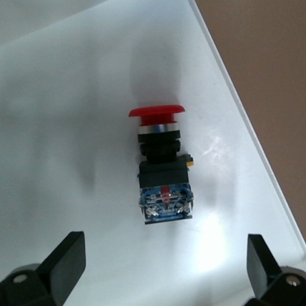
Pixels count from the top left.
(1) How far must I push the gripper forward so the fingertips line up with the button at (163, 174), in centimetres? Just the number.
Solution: 3.5
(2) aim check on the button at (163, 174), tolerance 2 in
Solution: yep
